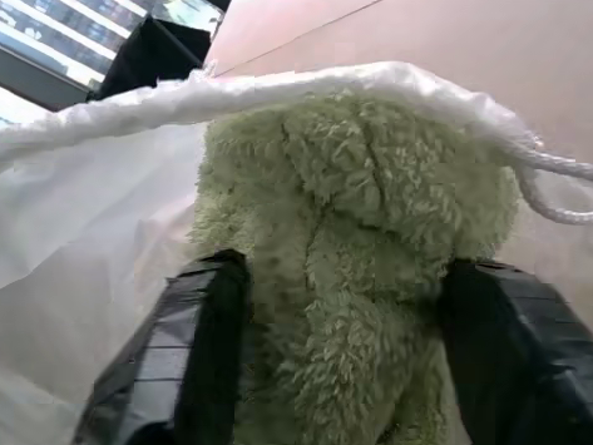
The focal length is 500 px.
Prompt: From the camera, how far is point <487, 151>?
a. 2.8 cm
b. 4.9 cm
c. 8.6 cm
Response: c.

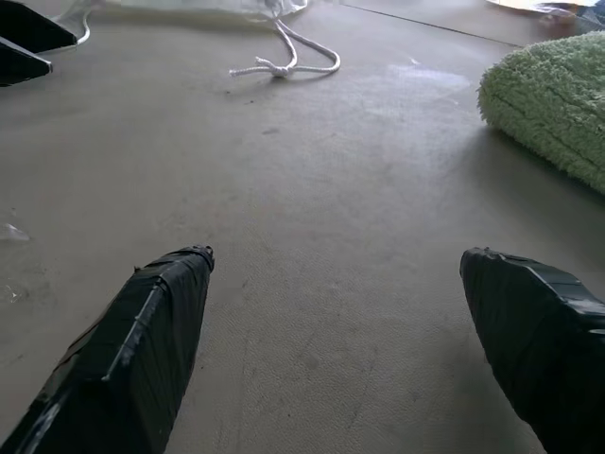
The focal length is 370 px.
Prompt: From the camera, how far is point <167, 397>?
a. 3.2 cm
b. 6.8 cm
c. 0.7 cm
d. 1.5 cm
Response: b.

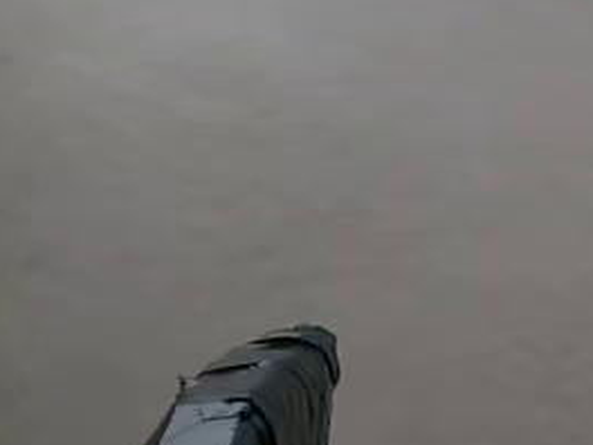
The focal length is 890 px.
Prompt: From the camera, how far is point <90, 129>?
a. 34.0 cm
b. 18.6 cm
Response: b.

